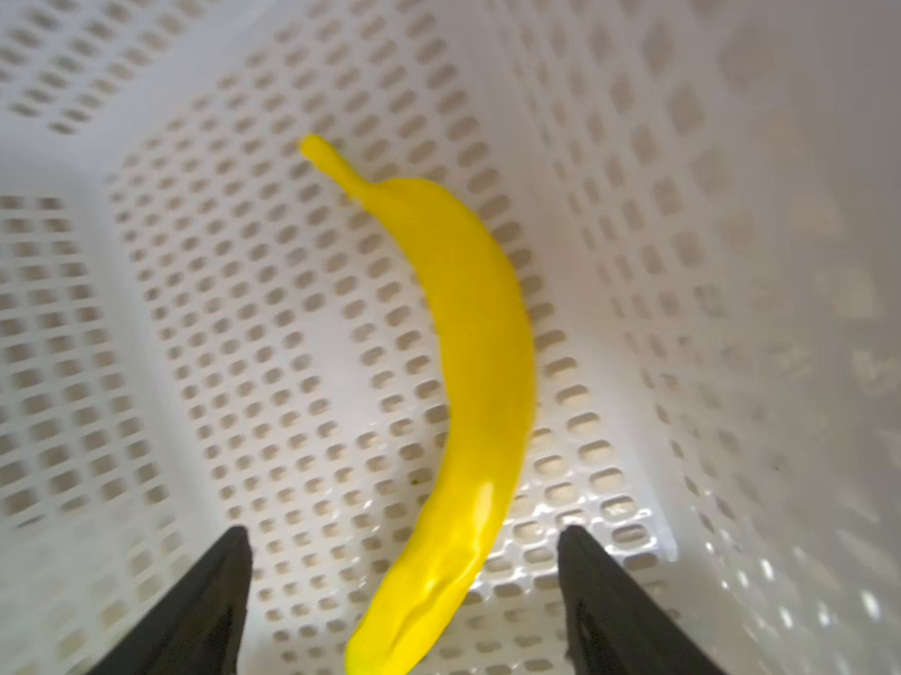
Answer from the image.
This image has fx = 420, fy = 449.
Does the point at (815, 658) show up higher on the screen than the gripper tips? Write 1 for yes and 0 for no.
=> 0
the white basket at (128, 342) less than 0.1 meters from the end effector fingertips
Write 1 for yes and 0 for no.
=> 0
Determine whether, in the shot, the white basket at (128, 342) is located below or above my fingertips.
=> above
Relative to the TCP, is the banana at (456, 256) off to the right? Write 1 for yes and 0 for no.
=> 1
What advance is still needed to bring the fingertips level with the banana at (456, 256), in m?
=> 0.079
